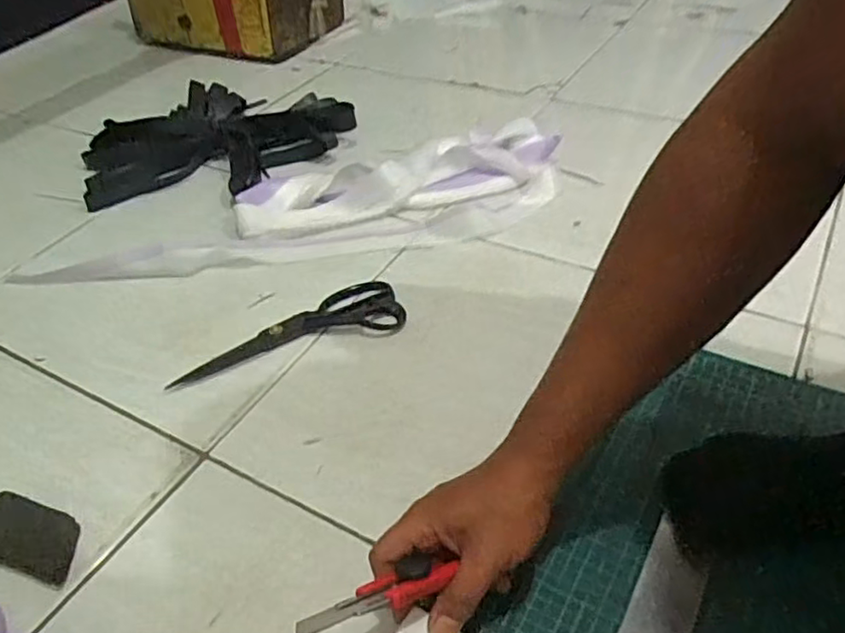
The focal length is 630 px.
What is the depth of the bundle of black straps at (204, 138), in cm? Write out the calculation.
Edges: (82, 153), (357, 124)
Real span ≈ 39.0 cm
Apparent span = √((357 - 82)² + (153 - 124)²) = 277 px
Distance from the camera = focal length · real span / apparent span = 630 · 39.0 / 277 = 88.7 cm
